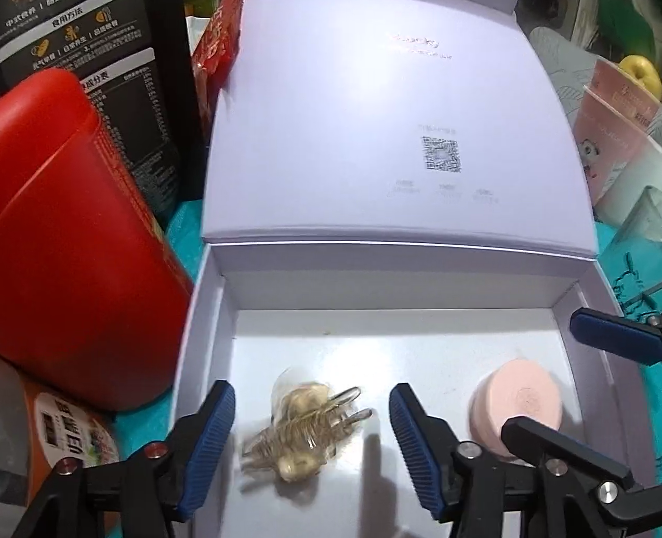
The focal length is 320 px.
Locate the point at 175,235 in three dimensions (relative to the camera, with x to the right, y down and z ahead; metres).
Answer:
(-0.109, -0.026, 0.207)

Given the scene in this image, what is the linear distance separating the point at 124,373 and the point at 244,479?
7.3cm

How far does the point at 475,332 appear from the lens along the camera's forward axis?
0.173 meters

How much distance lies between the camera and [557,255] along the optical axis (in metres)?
0.143

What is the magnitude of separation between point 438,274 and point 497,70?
0.147m

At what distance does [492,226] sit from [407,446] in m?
0.108

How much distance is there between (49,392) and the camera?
0.085 metres

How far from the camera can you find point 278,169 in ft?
0.452

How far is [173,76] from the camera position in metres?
0.151

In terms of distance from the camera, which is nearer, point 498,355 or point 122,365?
point 122,365

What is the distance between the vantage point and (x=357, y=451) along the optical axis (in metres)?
0.131

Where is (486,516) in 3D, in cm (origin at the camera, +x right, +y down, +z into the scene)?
(3.5, 5.1, 4.6)

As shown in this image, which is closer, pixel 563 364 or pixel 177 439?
pixel 177 439

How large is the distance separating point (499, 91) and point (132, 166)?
0.228 m

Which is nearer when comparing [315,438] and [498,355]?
[315,438]

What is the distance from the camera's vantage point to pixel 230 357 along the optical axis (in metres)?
0.155

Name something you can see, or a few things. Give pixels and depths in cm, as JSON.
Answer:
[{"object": "hair clip", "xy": [305, 436], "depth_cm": 10.5}, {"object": "box", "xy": [217, 348], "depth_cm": 13.3}]

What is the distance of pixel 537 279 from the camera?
6.29 inches
